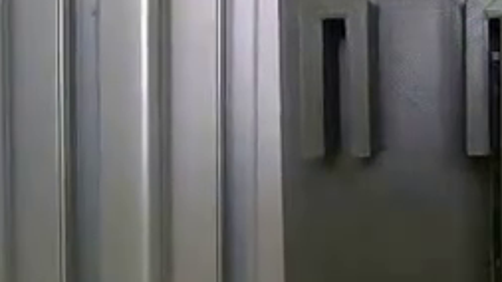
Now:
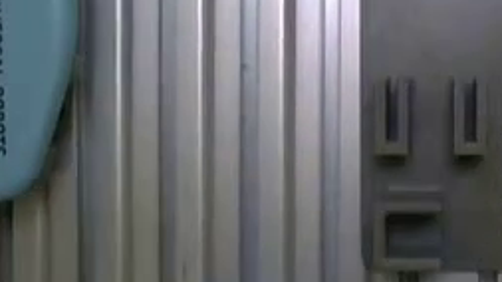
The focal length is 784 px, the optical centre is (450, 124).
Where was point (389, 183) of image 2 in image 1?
out of view
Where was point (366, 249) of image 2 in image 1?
out of view
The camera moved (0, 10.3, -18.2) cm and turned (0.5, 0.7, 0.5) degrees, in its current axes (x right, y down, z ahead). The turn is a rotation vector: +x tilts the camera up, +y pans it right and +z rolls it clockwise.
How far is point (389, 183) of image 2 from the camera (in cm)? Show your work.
Same point in image 1: out of view, so can't triangulate
Depth ≈ 37.7 cm
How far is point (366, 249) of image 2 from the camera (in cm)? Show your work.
Same point in image 1: out of view, so can't triangulate
Depth ≈ 38.2 cm
